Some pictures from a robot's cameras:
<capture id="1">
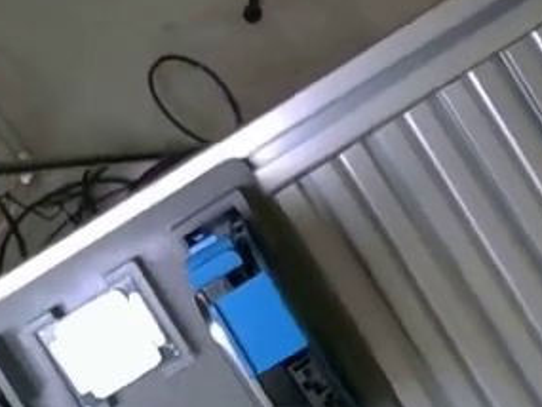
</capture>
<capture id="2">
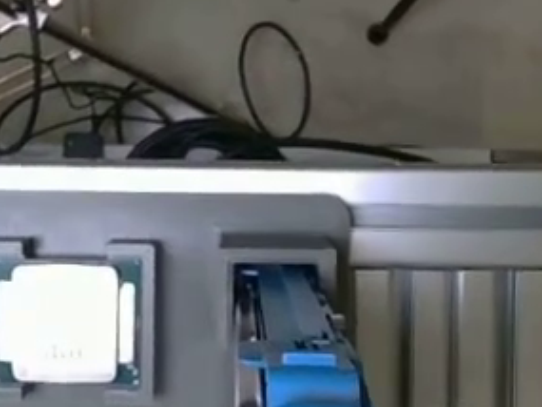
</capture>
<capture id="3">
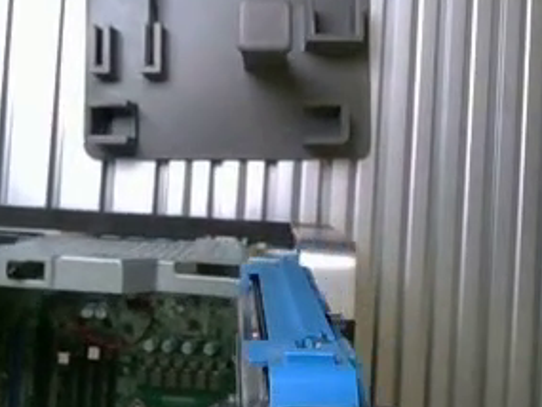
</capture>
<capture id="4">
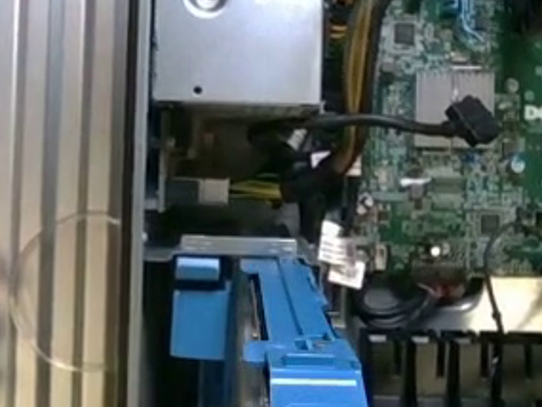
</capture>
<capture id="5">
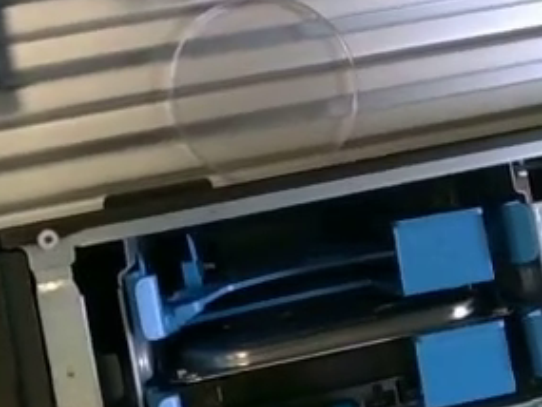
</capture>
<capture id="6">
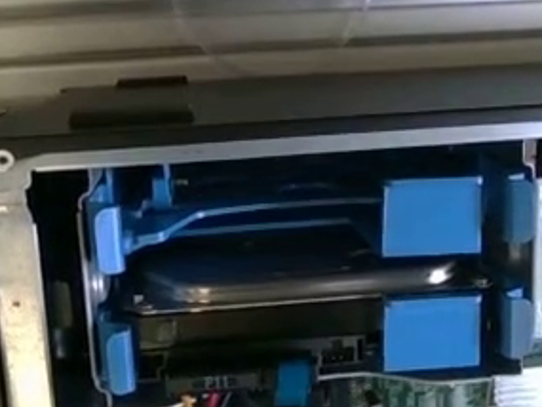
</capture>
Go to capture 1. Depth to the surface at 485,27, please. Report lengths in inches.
15.2 inches
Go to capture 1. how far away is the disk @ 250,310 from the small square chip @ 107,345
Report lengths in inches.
6.2 inches
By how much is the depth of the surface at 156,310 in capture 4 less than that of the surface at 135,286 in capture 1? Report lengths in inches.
2.5 inches
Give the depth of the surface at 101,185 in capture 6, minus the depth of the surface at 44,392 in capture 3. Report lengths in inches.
-13.2 inches
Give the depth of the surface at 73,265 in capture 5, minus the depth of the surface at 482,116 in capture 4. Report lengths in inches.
-6.7 inches
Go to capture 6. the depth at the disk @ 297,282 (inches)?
8.0 inches
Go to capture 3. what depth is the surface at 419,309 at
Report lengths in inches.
21.7 inches
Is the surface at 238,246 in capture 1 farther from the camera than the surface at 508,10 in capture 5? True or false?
false
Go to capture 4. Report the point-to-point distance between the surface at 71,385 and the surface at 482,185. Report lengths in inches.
10.6 inches
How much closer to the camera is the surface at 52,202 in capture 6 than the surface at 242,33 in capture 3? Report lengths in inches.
8.7 inches
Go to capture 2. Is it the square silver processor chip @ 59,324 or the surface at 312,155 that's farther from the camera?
the surface at 312,155
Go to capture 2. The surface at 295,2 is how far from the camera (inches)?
43.7 inches
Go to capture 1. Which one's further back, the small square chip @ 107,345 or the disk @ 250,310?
the small square chip
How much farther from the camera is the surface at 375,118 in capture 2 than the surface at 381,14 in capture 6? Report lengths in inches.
30.8 inches
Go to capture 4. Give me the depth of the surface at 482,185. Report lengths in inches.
16.9 inches
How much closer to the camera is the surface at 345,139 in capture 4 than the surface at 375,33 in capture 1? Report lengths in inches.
34.6 inches
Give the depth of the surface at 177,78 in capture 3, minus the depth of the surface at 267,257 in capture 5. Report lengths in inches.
11.7 inches
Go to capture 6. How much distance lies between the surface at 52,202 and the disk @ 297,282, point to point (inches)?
2.7 inches
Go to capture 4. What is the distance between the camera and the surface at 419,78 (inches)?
16.6 inches
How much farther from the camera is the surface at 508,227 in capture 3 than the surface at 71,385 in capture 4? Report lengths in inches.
3.7 inches
